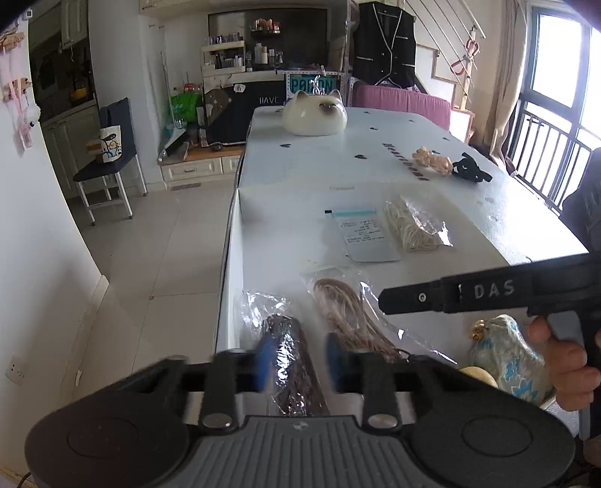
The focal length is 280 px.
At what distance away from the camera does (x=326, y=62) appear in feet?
6.012

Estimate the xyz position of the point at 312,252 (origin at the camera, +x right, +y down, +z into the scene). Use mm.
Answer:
(14, -25, 316)

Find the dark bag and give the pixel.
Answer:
(289, 360)

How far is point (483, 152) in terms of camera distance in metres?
2.290

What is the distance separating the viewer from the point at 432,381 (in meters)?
0.078

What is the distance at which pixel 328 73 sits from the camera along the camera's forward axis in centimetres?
159.7

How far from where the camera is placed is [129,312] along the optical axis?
46.25 inches

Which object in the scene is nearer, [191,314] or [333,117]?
[333,117]

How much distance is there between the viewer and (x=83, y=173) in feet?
4.650

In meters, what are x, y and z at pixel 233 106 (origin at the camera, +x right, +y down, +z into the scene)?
(-0.485, -1.240, 1.762)

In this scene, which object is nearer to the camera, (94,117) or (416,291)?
(416,291)

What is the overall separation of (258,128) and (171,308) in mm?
898

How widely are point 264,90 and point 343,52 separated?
0.639m

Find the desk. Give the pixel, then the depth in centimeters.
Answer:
(375,135), 69.5 centimeters

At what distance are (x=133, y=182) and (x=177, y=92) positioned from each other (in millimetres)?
897

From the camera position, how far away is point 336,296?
9.89 inches

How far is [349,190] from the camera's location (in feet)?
1.158

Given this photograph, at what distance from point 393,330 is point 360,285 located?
0.202 feet
